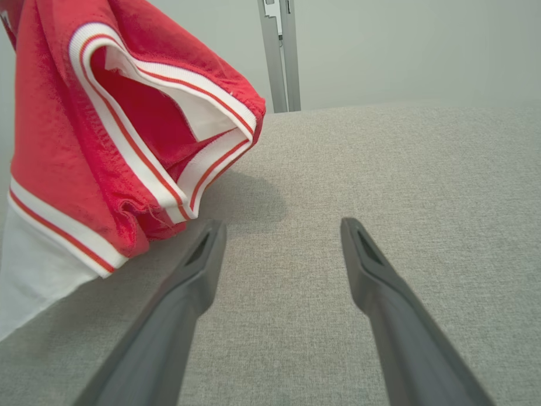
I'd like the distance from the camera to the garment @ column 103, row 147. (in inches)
6.8 in
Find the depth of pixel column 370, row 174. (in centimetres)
30.8 cm
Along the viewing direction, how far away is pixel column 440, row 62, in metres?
0.668 m
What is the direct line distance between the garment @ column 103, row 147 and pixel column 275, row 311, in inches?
6.3 in
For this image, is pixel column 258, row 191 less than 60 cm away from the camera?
Yes
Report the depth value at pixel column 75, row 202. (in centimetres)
16.6 cm
